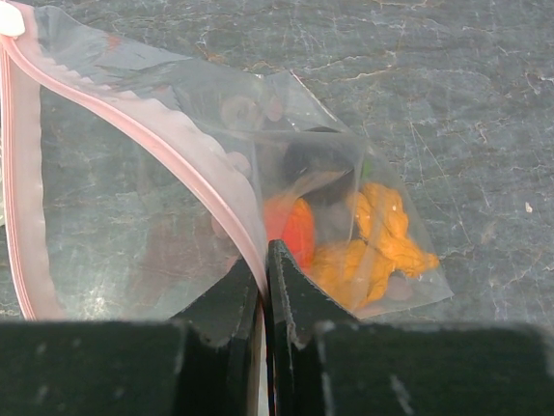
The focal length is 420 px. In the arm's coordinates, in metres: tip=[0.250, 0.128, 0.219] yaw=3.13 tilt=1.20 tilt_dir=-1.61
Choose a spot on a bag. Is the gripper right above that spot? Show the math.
Bag: at (301, 188)
Going straight down, the gripper lands at: (251, 296)
Gap right in the picture ≈ 0.040 m
Gap up in the picture ≈ 0.088 m
Picture right, in the arm's axes = (cos(yaw), sin(yaw)) = (cos(3.13), sin(3.13)) = (-1.000, 0.012)
Picture up, in the arm's axes = (-sin(yaw), cos(yaw)) = (-0.012, -1.000)
Move = gap right × picture right + gap up × picture up = 0.040 × (-1.000, 0.012) + 0.088 × (-0.012, -1.000) = (-0.041, -0.088) m
New position = tip + move = (0.250, 0.128) + (-0.041, -0.088) = (0.209, 0.040) m
Distance to move = √((-0.041)² + (-0.088)²) = 0.097 m
Lined up (within 0.02 m)? 0.097 ≥ 0.02, so no
